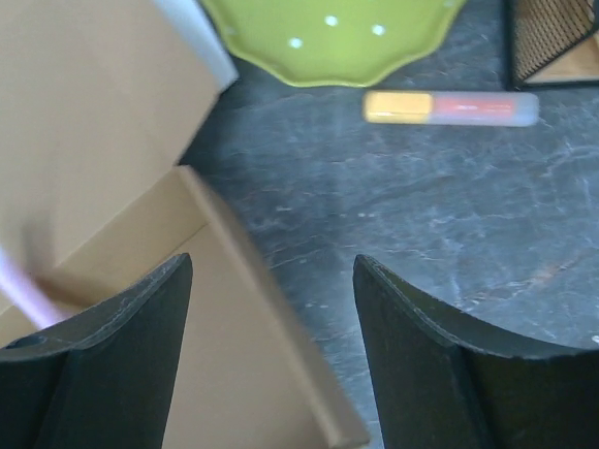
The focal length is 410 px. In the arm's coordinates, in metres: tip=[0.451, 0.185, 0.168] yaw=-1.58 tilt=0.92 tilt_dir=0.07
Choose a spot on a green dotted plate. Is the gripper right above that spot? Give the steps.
Green dotted plate: at (336, 15)
Where the gripper would land: (294, 246)
Offset right in the image ≈ 0.033 m
Offset up in the image ≈ 0.168 m
Image right, in the arm's axes = (cos(yaw), sin(yaw)) = (cos(-1.58), sin(-1.58)) = (-0.009, -1.000)
Image up, in the arm's axes = (-sin(yaw), cos(yaw)) = (1.000, -0.009)
Move = offset right × image right + offset up × image up = 0.033 × (-0.009, -1.000) + 0.168 × (1.000, -0.009) = (0.168, -0.035) m
Goal = tip + move = (0.451, 0.185) + (0.168, -0.035) = (0.619, 0.150) m
Distance to move = √(0.168² + (-0.035)²) = 0.172 m
Lined up (within 0.02 m)? 0.172 ≥ 0.02, so no
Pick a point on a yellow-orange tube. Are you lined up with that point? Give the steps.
Yellow-orange tube: at (451, 108)
Where the gripper would land: (294, 246)
Offset right in the image ≈ 0.112 m
Offset up in the image ≈ 0.096 m
Image right, in the arm's axes = (cos(yaw), sin(yaw)) = (cos(-1.58), sin(-1.58)) = (-0.009, -1.000)
Image up, in the arm's axes = (-sin(yaw), cos(yaw)) = (1.000, -0.009)
Move = offset right × image right + offset up × image up = 0.112 × (-0.009, -1.000) + 0.096 × (1.000, -0.009) = (0.095, -0.113) m
Goal = tip + move = (0.451, 0.185) + (0.095, -0.113) = (0.546, 0.072) m
Distance to move = √(0.095² + (-0.113)²) = 0.148 m
Lined up (within 0.02 m)? 0.148 ≥ 0.02, so no
